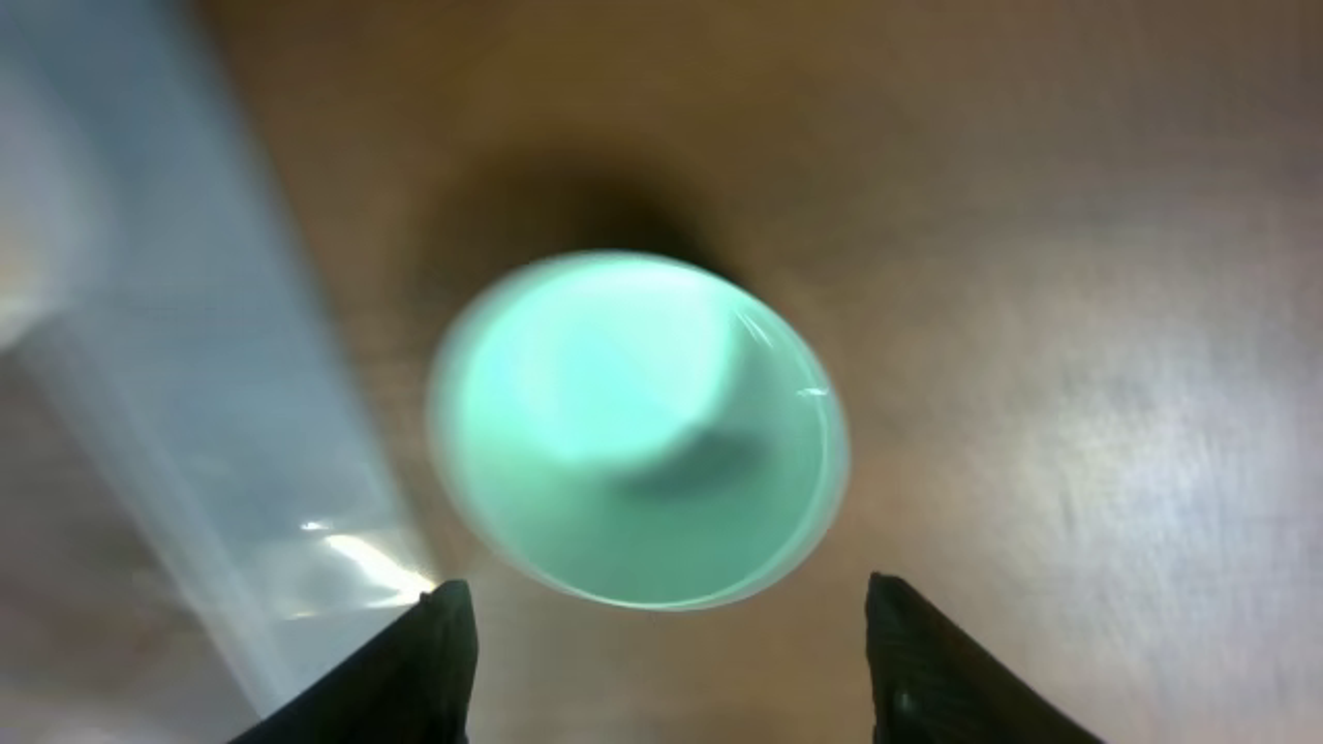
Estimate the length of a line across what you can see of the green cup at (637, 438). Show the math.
Physical span ≈ 11.7 cm
Edge pixels: (637, 255), (637, 606)
Span in the image = 606 - 255 = 351 px
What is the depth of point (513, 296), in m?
0.24
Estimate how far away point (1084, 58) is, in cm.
18.4
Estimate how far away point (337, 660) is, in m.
0.33
